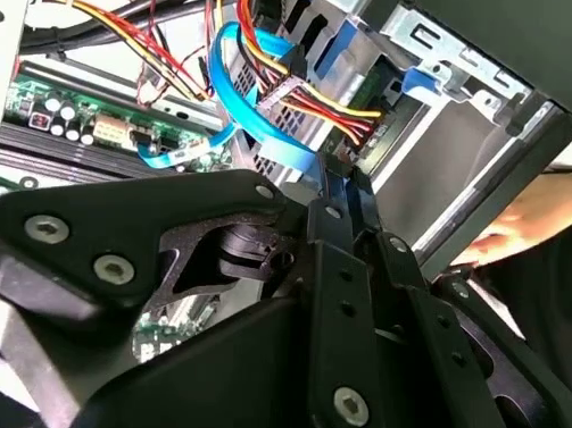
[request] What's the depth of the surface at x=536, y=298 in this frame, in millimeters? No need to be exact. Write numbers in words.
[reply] Seven hundred seventy-three millimetres
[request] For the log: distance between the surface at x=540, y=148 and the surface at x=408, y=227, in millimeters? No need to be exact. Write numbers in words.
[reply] Eighty-eight millimetres
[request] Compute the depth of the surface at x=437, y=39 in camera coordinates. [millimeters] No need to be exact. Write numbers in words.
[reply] One hundred sixty millimetres
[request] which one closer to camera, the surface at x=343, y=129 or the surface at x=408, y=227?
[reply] The surface at x=343, y=129
